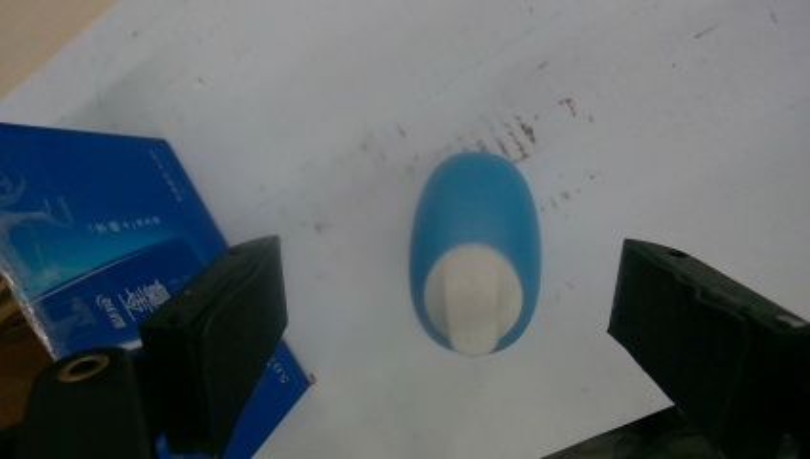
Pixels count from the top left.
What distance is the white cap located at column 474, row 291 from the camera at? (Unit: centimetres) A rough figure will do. 13 cm
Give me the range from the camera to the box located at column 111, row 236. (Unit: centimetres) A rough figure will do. 26 cm
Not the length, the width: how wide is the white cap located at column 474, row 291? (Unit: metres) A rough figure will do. 0.03 m
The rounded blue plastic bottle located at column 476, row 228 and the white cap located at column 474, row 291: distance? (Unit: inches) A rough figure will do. 1 in
